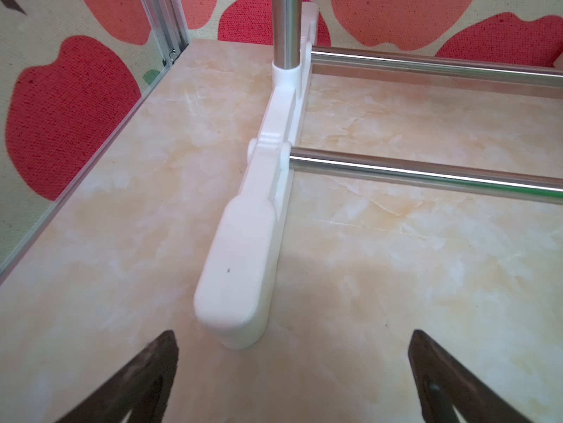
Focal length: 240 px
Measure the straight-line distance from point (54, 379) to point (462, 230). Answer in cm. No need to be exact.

Roughly 28 cm.

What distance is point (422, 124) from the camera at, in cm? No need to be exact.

Roughly 24 cm.

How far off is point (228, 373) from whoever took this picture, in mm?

Roughly 134 mm.

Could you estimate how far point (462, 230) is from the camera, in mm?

Roughly 177 mm.

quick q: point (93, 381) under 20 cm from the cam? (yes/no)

Yes.

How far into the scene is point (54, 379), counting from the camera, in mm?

Roughly 136 mm.

